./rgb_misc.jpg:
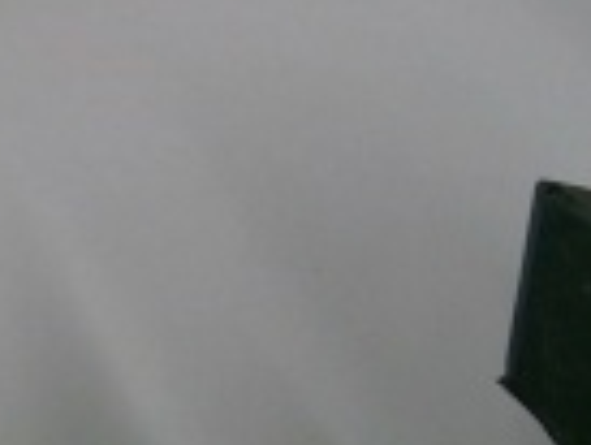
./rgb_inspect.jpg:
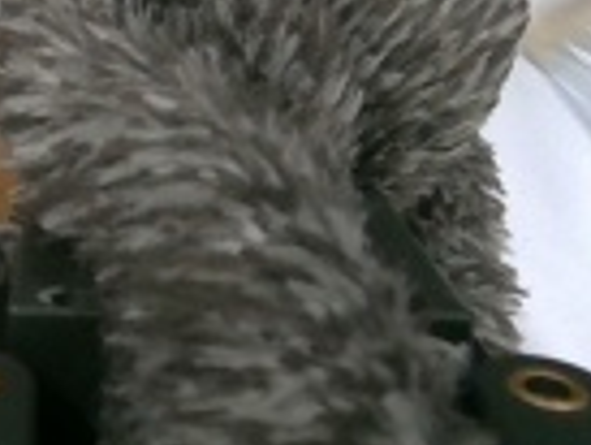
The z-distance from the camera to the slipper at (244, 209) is 7.6 centimeters.
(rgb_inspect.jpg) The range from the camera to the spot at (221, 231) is 7.5 centimeters.
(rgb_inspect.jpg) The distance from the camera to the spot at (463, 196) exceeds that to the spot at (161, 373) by 4.7 centimeters.
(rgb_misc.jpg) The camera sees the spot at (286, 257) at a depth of 15.5 centimeters.
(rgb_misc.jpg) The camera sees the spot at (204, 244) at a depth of 15.7 centimeters.
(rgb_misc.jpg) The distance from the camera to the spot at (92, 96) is 17.5 centimeters.
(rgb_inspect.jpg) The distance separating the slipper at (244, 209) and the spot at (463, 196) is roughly 4.6 centimeters.
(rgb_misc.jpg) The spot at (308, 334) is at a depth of 14.8 centimeters.
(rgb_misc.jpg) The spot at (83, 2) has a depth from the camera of 19.0 centimeters.
